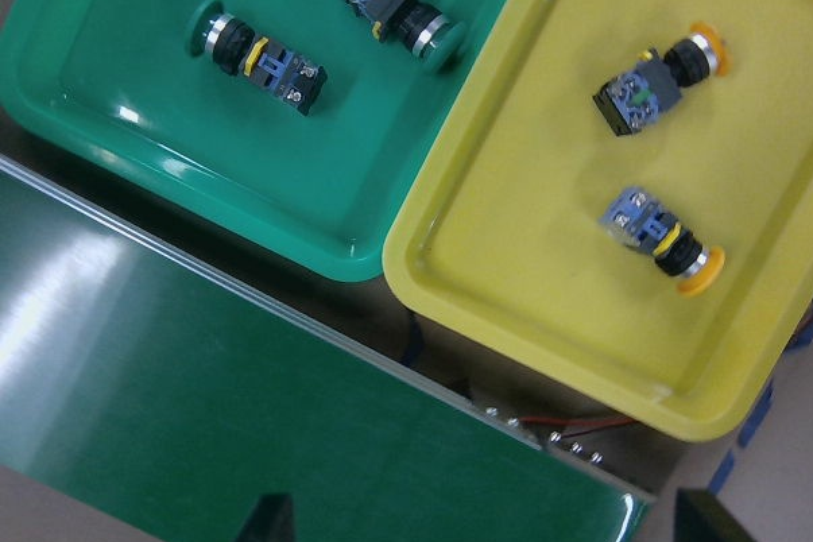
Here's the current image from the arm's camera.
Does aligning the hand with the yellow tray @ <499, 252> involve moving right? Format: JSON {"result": true}
